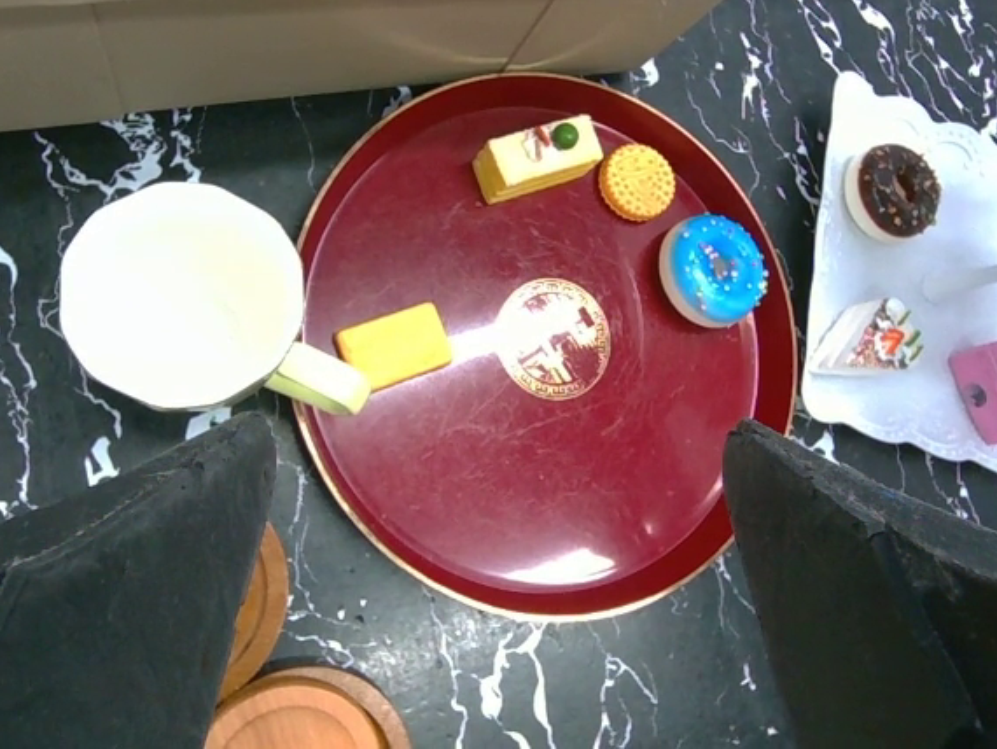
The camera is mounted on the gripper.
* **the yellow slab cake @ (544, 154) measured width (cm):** 3.5
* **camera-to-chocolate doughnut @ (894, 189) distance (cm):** 50.4
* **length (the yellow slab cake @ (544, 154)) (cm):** 7.0
